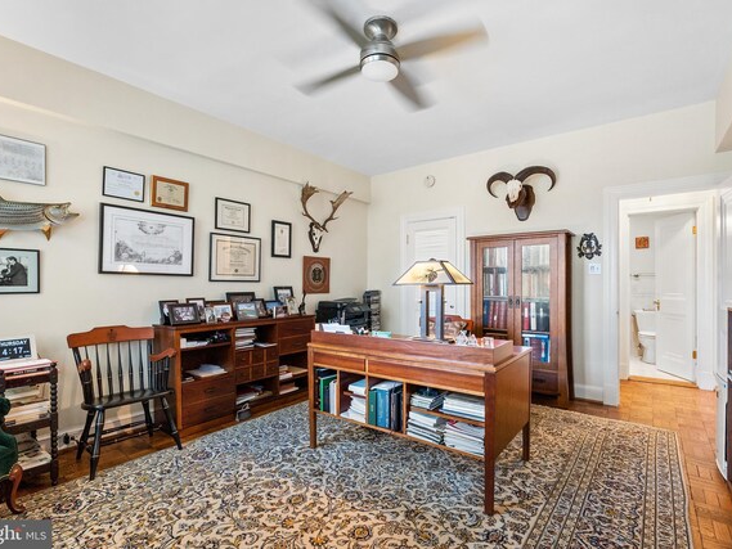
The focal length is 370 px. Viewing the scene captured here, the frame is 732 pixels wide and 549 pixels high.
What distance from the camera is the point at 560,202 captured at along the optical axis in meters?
3.89

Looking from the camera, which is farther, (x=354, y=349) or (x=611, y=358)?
(x=611, y=358)

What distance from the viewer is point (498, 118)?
139 inches

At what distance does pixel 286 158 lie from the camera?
4269mm

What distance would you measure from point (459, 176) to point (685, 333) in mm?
3414

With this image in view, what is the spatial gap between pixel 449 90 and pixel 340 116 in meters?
1.05

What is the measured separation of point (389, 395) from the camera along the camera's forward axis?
2.33 meters

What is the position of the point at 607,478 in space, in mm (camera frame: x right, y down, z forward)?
(1473, 1245, 2227)

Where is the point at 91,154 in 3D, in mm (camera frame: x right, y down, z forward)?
(-2106, -921, 2914)

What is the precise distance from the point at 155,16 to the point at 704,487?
4284 millimetres

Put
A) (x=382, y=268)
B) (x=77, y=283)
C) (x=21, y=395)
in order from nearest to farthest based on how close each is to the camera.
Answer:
1. (x=21, y=395)
2. (x=77, y=283)
3. (x=382, y=268)

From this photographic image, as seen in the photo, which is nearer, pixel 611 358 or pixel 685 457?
pixel 685 457

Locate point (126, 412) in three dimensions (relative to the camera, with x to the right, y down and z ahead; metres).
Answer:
(-1.98, 1.14, 3.12)

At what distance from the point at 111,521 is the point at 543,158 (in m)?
4.55

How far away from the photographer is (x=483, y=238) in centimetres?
399

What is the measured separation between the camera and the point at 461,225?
4.57 meters

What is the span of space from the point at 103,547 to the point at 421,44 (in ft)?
10.5

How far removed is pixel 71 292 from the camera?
2.83 m

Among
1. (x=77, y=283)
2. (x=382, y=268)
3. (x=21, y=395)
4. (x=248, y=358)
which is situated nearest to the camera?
(x=21, y=395)

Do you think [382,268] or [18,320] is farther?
[382,268]

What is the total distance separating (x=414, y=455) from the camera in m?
2.55

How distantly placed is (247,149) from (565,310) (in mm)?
3558

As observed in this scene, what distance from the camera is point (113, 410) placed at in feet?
10.0
